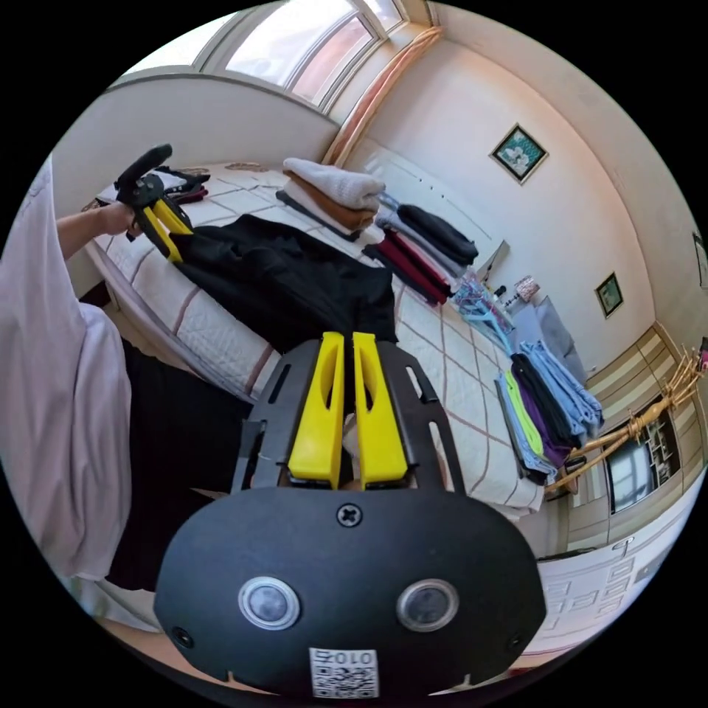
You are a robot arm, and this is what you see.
| measured depth of the point at [483, 303] | 32 inches |
| the point at [226, 206] distance from lens | 15 inches |
| the point at [473, 288] camera distance | 31 inches |
| distance camera to the point at [411, 186] | 52 inches |
| the point at [228, 338] depth (from camera) | 10 inches |
